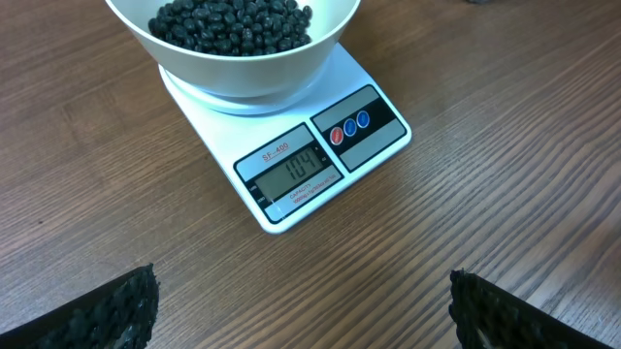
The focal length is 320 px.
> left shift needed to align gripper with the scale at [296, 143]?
yep
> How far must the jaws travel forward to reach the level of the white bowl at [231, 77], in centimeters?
12.1cm
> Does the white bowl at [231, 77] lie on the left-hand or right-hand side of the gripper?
left
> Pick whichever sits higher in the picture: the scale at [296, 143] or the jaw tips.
the scale at [296, 143]
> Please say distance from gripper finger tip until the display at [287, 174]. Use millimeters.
149mm
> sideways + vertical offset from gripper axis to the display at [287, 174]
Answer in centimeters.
1.8cm left and 3.3cm down
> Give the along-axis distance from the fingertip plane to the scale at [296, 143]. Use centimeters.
16.2cm
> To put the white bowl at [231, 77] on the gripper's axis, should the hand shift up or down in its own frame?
up
